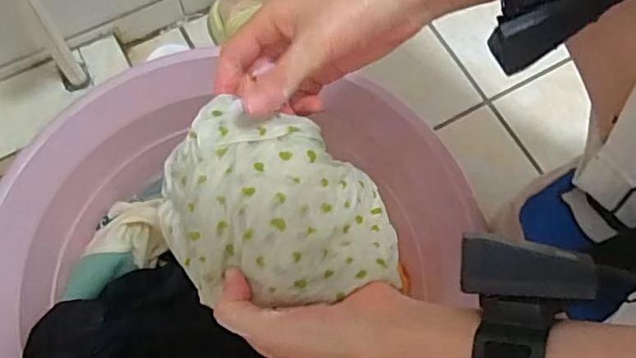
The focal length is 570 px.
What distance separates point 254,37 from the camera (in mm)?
359

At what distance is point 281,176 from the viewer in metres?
0.345

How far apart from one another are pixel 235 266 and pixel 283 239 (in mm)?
35

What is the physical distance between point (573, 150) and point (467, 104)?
147 mm

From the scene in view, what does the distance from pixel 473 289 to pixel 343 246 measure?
0.285ft

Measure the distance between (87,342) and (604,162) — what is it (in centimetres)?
42.7

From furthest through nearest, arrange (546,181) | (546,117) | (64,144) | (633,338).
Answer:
(546,117) > (64,144) > (546,181) > (633,338)

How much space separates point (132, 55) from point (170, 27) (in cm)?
6.5

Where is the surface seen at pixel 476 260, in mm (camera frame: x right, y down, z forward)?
(86, 45, 312)

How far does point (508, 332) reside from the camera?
301 millimetres

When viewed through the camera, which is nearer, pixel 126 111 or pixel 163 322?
pixel 163 322

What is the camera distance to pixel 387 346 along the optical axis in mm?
312

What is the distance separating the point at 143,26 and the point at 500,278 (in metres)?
0.627

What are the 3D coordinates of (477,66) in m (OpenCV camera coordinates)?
(0.214, -0.151, 0.765)

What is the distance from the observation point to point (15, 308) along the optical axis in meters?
0.505

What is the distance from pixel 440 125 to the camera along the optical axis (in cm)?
74.8

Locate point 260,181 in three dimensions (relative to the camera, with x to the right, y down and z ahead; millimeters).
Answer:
(-34, 1, 340)

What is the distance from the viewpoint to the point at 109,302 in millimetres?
532

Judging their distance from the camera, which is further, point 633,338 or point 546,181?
point 546,181

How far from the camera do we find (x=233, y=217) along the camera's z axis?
13.30 inches

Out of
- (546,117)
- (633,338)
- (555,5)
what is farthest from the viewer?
(546,117)

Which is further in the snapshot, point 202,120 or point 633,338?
point 202,120

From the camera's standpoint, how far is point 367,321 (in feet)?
1.049
